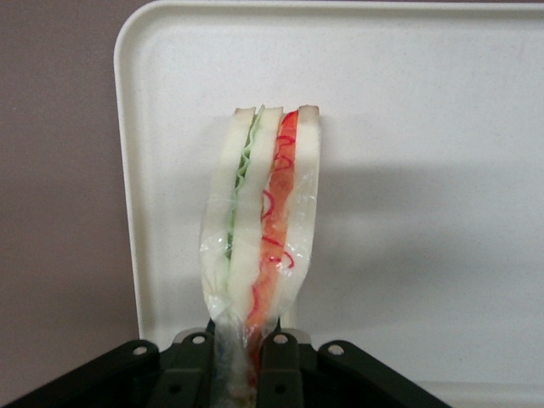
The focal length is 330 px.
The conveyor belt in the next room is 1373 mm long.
Input: I'd like to know which is nearer the camera: the sandwich near 264,213 or the tray near 408,111.
Output: The sandwich
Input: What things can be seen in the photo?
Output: A wrapped sandwich, a pale tray, a brownish surface and a black gripper are in view.
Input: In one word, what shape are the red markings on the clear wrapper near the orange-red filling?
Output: Curved
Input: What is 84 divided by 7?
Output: 12
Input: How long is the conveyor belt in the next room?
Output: 1373 mm
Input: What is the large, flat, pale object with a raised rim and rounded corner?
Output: A tray
